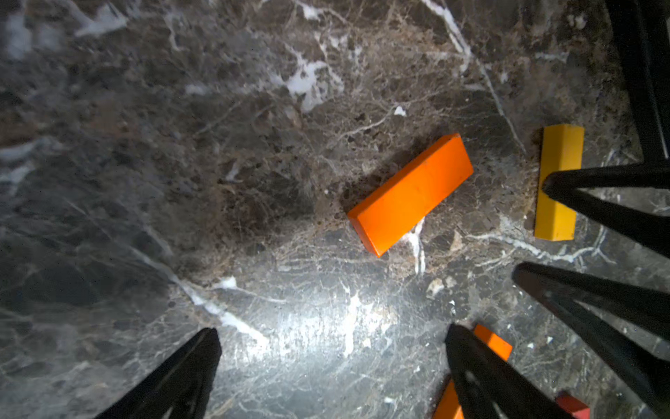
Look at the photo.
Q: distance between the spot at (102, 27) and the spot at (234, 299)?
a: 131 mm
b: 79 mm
a

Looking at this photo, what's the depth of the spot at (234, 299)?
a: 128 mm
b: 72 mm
a

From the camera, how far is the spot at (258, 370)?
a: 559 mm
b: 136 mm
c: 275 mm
b

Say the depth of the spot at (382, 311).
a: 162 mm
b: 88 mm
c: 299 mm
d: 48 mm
a

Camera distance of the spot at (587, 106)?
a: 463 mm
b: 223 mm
b

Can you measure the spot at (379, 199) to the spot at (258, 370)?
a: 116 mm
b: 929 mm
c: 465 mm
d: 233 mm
a

